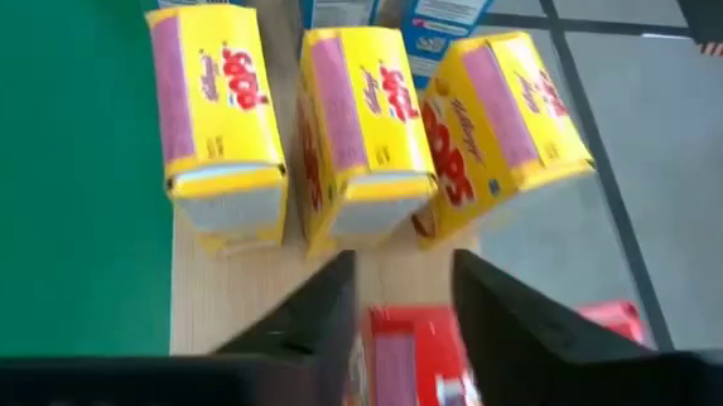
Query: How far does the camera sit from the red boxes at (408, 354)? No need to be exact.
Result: 13 centimetres
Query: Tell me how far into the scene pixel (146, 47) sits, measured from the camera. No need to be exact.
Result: 45 centimetres
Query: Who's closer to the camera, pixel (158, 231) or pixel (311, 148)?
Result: Pixel (311, 148)
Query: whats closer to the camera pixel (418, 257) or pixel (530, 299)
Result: Pixel (530, 299)
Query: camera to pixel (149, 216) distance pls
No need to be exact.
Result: 39 centimetres
